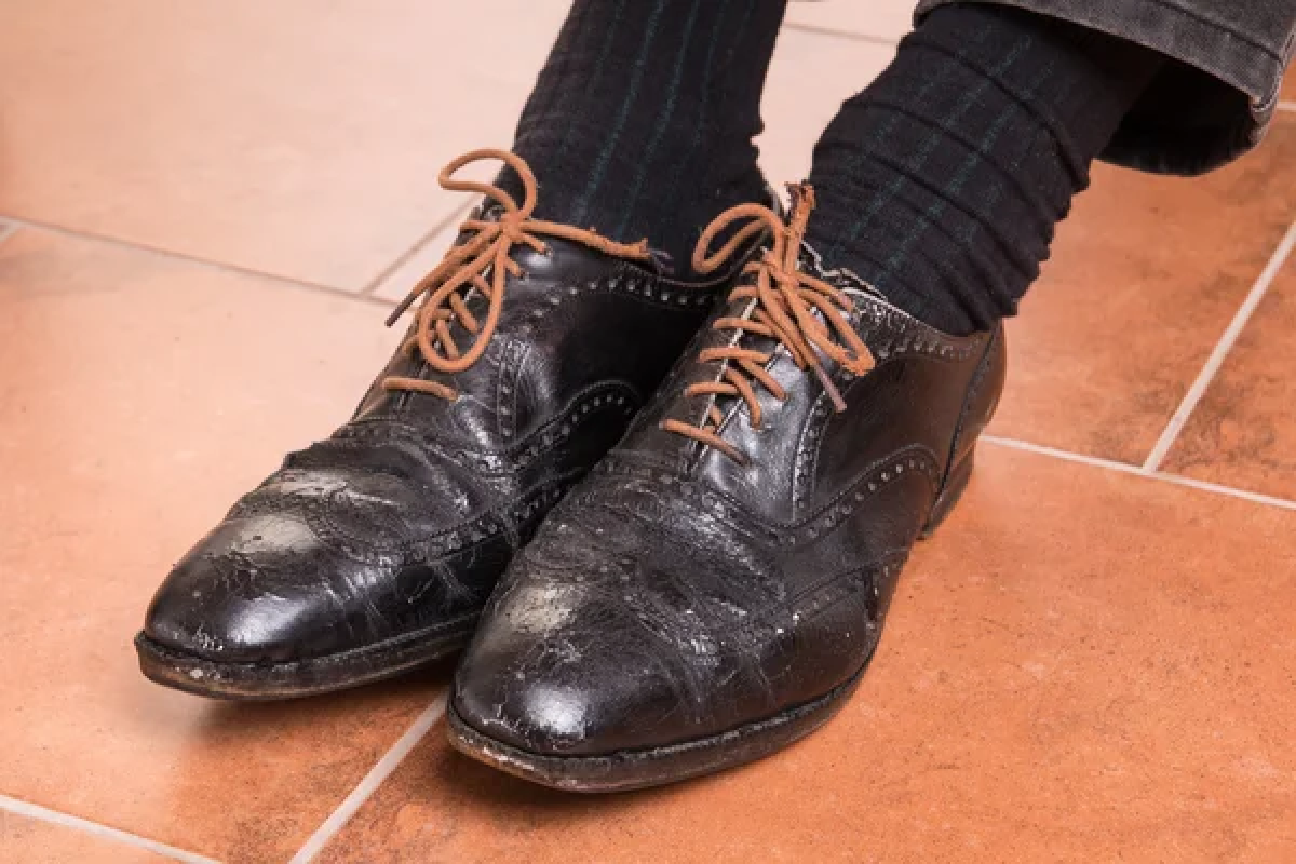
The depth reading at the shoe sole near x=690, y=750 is 975 mm.
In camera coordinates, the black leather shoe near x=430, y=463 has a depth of 1039 mm.
